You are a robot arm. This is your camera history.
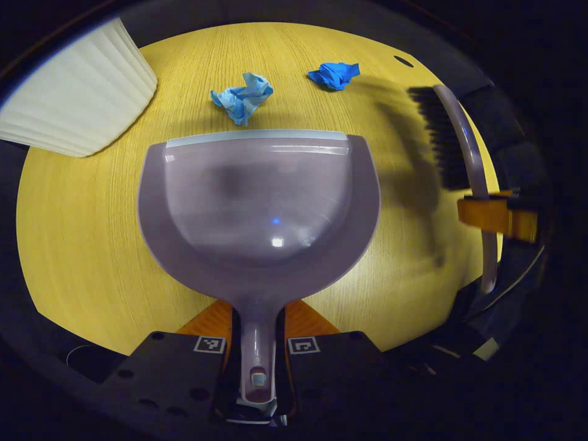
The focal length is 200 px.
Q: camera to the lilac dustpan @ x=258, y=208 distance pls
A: 15.3cm
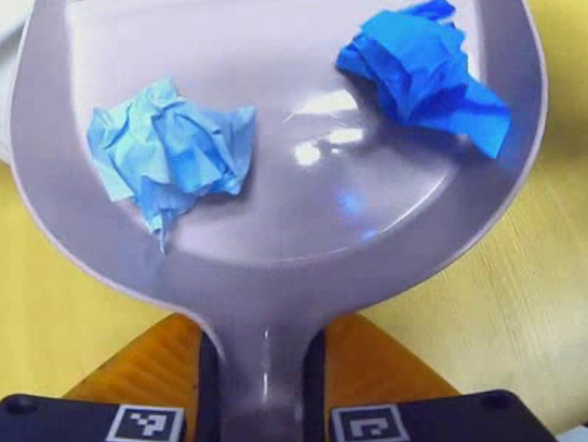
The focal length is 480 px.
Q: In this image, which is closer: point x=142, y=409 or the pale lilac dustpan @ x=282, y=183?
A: point x=142, y=409
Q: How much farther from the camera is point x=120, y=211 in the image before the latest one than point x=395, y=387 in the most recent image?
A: 4.4cm
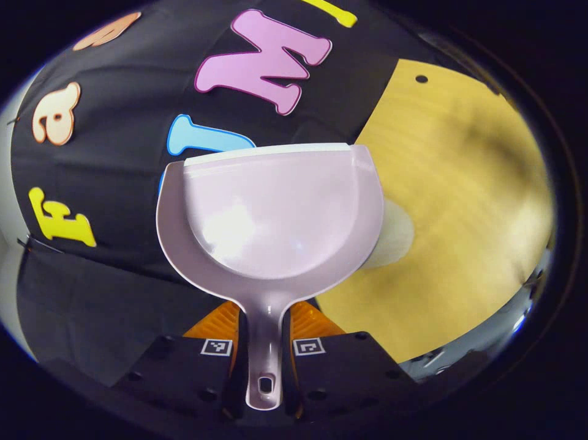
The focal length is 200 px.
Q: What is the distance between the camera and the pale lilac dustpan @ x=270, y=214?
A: 14.6cm
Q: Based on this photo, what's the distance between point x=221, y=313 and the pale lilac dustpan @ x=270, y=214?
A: 8.7cm
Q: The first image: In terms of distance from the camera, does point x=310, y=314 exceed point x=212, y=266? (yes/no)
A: no
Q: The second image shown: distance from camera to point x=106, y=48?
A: 14.3cm
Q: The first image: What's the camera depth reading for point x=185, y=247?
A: 13.2cm
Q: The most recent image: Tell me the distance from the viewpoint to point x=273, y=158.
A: 14.3cm
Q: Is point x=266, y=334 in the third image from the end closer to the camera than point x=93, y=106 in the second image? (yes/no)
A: yes
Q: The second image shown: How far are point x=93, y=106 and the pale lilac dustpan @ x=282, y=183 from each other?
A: 7.2cm
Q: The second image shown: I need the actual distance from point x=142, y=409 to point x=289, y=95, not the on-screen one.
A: 11.5cm
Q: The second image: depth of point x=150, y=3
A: 13.8cm
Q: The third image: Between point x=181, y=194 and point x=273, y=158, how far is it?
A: 8.4cm
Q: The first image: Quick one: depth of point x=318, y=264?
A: 14.0cm
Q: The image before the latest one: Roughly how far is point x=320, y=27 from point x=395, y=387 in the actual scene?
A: 12.3cm
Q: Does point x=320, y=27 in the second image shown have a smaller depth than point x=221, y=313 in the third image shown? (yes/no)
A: no
